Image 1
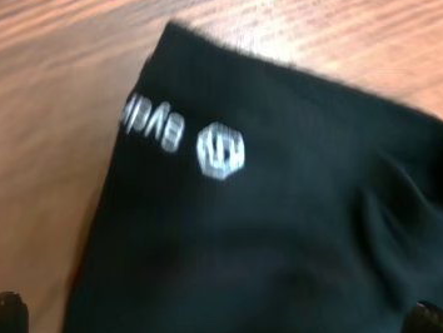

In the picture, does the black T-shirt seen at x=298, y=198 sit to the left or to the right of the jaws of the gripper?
right
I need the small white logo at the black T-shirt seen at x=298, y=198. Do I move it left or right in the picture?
right
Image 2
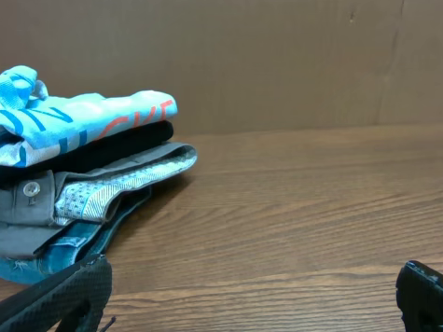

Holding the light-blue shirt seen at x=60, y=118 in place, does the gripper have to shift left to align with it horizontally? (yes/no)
yes
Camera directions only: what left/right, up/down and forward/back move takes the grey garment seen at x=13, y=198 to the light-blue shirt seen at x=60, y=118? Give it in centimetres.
4.6 to the right, 7.4 up, 0.4 back
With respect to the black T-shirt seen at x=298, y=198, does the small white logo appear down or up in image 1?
up
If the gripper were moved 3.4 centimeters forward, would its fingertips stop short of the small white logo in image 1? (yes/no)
yes
